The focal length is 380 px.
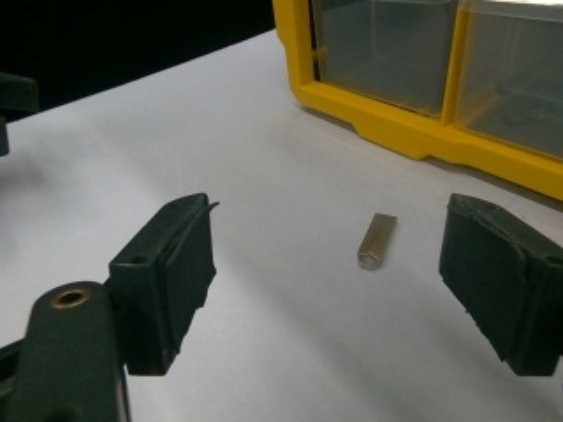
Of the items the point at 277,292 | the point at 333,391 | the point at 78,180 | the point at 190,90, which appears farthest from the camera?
the point at 190,90

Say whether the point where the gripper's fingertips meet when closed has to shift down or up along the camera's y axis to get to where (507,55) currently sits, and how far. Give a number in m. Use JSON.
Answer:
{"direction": "up", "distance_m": 0.082}

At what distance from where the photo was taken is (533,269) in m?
0.07

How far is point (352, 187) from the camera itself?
0.771 ft

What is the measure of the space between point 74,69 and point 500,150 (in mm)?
576

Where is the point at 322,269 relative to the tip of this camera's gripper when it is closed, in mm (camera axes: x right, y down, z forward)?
(7, 23, 76)

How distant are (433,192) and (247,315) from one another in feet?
0.42

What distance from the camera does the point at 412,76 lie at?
23.1 centimetres

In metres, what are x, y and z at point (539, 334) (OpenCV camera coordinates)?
(0.051, 0.024, 0.072)

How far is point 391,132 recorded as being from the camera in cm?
25.0

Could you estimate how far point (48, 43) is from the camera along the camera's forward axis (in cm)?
52.7

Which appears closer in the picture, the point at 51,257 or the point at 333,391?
the point at 333,391

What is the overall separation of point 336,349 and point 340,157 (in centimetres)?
14.2

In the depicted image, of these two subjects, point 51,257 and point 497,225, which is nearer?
point 497,225

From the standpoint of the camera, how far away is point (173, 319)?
77 millimetres

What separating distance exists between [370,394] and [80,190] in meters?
0.23

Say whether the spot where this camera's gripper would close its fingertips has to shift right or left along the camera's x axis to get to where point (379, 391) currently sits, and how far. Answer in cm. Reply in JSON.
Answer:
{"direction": "right", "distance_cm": 2.3}

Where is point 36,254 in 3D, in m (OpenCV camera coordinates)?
(-0.141, 0.025, 0.225)

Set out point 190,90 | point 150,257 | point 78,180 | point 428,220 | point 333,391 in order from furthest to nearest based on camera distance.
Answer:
1. point 190,90
2. point 78,180
3. point 428,220
4. point 333,391
5. point 150,257

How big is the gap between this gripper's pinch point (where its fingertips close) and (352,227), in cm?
9.9

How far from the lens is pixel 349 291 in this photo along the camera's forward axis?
17.6 cm

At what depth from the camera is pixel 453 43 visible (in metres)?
0.20

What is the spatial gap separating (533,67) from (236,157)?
186mm

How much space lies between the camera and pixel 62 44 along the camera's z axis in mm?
537

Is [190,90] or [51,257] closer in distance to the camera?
[51,257]

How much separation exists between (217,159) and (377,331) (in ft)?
0.57

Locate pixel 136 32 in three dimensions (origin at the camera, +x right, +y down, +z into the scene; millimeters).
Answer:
(-221, -273, 591)
